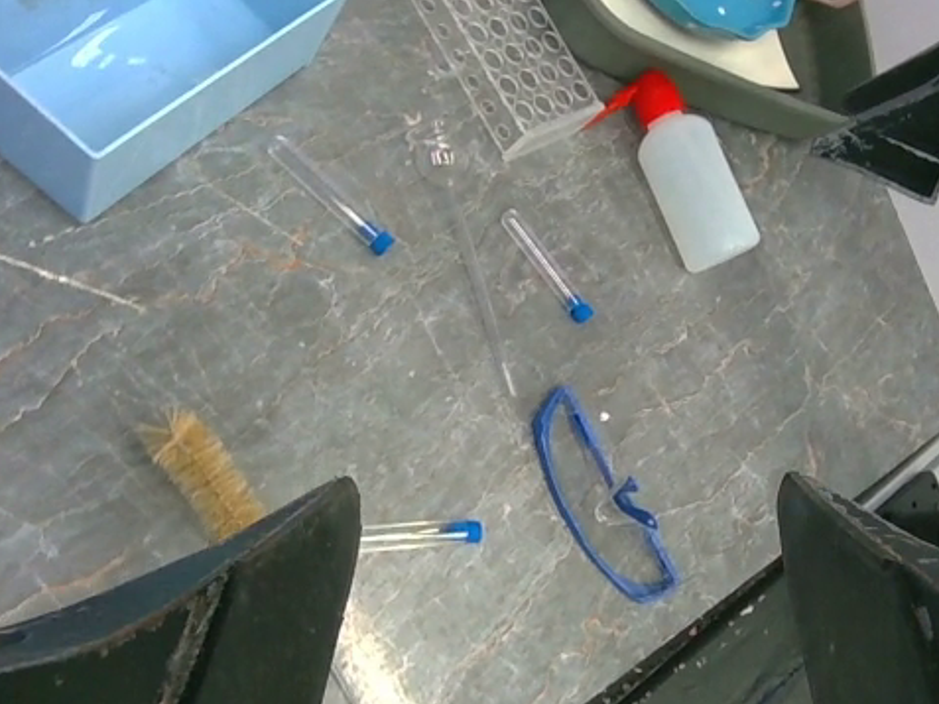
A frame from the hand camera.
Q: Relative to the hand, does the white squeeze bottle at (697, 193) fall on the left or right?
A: Right.
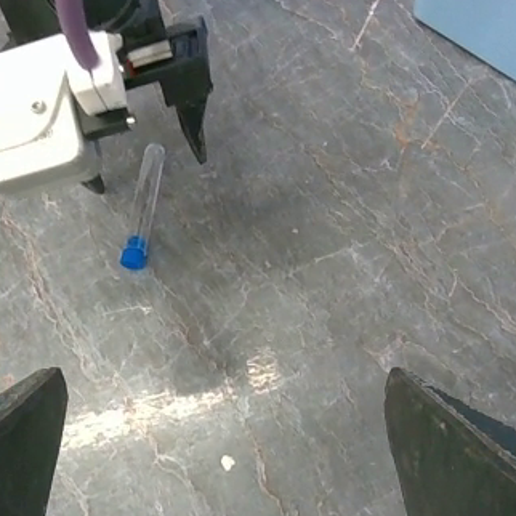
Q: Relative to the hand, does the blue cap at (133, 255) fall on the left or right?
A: Left.
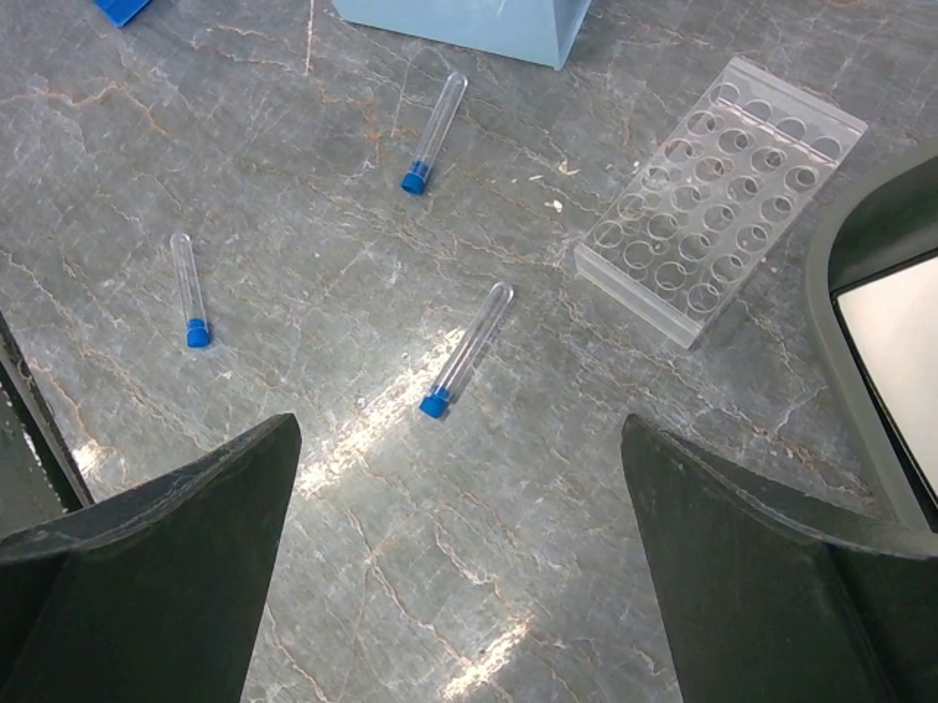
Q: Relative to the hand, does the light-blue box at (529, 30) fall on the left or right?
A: Right.
